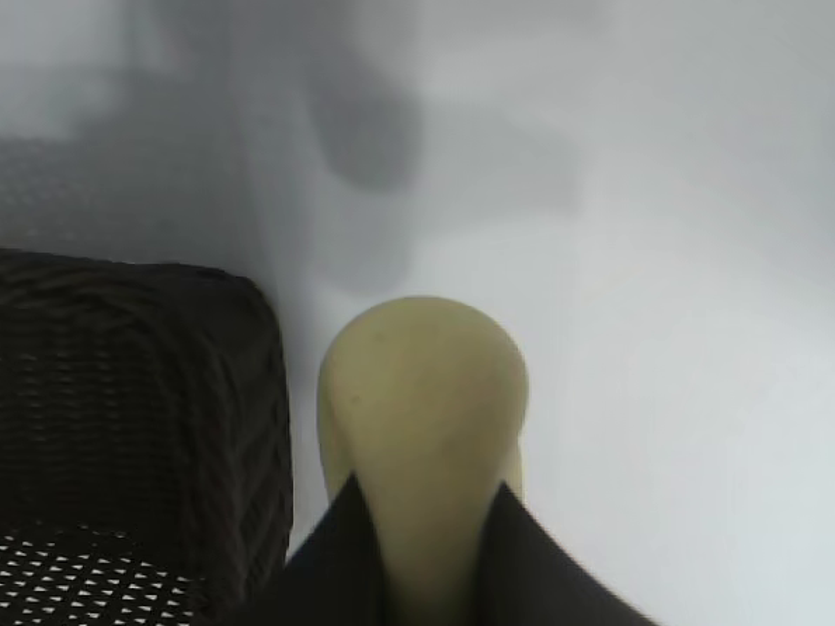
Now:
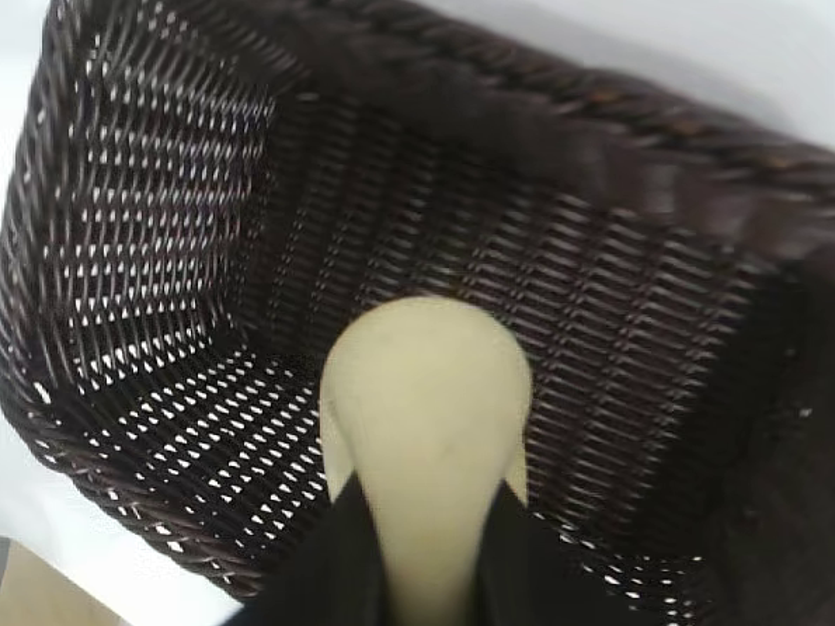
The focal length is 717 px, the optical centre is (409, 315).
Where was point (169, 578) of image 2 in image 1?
out of view
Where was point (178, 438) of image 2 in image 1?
out of view
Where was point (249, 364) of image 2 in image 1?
out of view
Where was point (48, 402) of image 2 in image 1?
out of view
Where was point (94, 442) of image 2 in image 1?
out of view
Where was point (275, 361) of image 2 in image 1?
out of view
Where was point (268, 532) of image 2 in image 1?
out of view
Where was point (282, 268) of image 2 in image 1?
out of view
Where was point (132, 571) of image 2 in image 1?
out of view
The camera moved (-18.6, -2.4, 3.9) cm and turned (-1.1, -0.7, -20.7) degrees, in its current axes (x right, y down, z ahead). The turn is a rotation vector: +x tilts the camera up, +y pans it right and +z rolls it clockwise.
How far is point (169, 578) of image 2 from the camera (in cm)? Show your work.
Match in image 1: out of view, so can't triangulate
Depth by eye ≈ 34.9 cm
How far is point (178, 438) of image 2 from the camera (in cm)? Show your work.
Match in image 1: out of view, so can't triangulate
Depth by eye ≈ 26.1 cm
